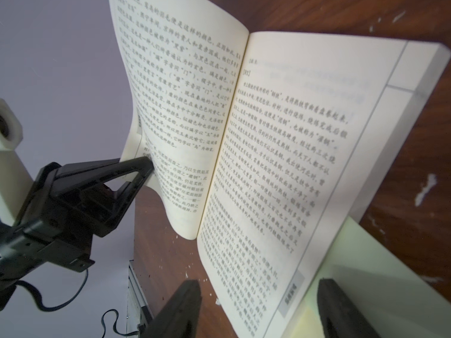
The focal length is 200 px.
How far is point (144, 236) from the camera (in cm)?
45.9
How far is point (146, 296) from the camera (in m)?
0.422
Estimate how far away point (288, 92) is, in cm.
12.4
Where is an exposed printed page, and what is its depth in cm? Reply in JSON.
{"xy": [288, 182], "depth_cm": 12.4}
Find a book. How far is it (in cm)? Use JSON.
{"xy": [274, 120], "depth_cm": 13.3}
